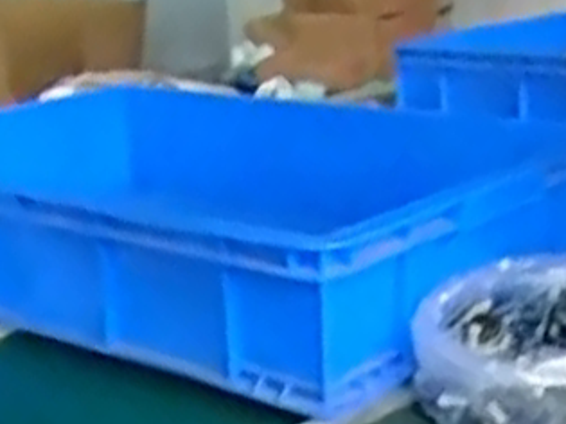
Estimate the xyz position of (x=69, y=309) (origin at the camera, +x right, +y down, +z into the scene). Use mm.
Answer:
(-160, 73, 897)

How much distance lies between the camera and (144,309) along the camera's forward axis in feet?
2.75

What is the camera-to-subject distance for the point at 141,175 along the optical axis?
1.33m

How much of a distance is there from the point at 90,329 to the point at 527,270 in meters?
0.32

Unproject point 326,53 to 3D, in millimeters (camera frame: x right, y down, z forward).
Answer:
(75, -279, 2142)

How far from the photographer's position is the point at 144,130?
1.34m

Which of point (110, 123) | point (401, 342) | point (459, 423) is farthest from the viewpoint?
point (110, 123)

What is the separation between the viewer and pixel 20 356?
2.957 ft

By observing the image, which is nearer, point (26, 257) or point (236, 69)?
point (26, 257)

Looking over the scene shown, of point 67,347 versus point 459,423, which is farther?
point 67,347

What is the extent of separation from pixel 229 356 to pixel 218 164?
0.49 meters

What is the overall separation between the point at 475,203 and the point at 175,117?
21.61 inches

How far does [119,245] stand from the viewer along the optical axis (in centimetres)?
83.6

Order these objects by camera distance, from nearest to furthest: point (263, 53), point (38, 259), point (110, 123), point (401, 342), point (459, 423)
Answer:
point (459, 423) < point (401, 342) < point (38, 259) < point (110, 123) < point (263, 53)

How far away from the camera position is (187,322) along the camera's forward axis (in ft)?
2.68

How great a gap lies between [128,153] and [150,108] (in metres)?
0.06

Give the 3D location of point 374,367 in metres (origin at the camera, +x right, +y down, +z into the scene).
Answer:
(0.060, 0.102, 0.799)

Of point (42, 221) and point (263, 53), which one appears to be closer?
point (42, 221)

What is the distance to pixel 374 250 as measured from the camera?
755 mm

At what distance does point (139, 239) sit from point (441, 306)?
0.679ft

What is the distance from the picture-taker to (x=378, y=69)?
6.828 feet

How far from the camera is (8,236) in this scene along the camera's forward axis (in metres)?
0.92

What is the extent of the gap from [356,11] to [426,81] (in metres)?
0.62
